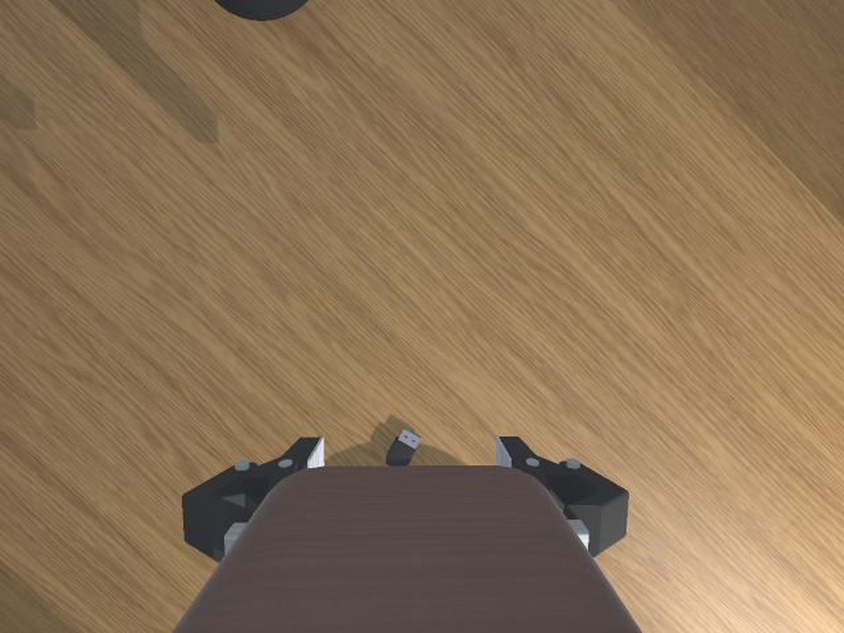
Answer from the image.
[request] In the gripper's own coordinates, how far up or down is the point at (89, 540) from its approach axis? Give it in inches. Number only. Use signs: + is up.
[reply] -4.5
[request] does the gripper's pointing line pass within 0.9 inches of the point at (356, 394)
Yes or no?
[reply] no
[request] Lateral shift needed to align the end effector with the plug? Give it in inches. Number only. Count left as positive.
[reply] +0.2
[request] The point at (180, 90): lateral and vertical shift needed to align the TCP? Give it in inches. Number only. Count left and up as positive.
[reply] [+6.2, +8.1]
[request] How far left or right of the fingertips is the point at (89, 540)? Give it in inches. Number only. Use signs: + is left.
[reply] +9.4
